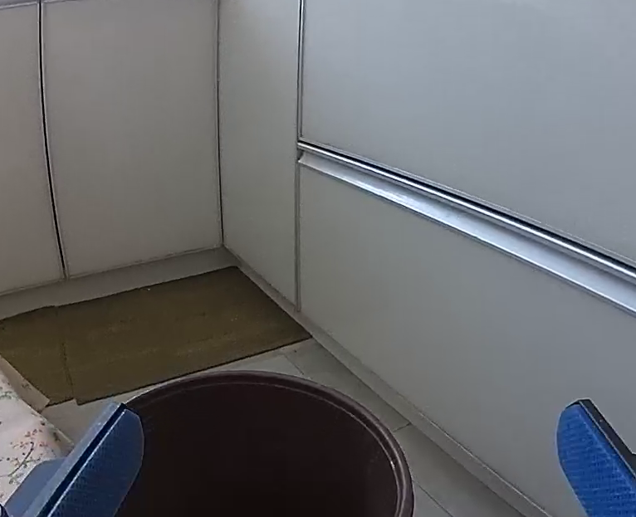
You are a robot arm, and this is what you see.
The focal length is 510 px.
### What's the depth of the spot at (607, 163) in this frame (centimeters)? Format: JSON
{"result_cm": 38.5}

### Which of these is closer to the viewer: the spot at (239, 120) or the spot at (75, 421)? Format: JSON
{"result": "spot at (75, 421)"}

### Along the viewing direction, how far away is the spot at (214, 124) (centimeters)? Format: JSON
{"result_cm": 115.0}

